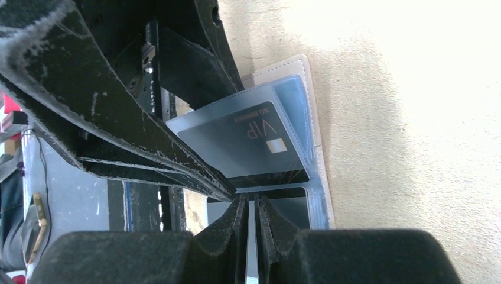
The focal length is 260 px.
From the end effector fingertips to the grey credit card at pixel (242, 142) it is 2.9 centimetres.
